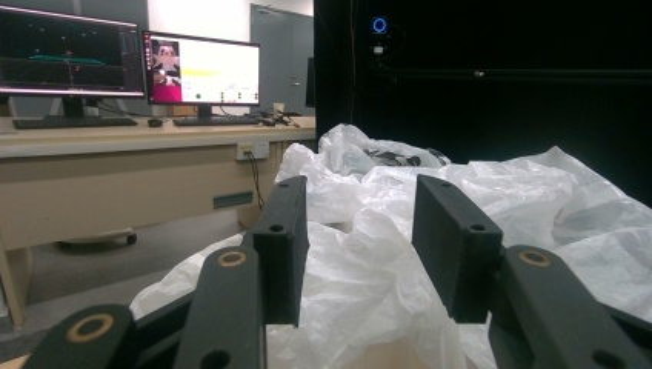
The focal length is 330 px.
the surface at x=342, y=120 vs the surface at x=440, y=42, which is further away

the surface at x=342, y=120

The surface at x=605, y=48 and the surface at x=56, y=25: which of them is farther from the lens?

the surface at x=56, y=25

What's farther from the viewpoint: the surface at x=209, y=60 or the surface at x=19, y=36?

the surface at x=209, y=60

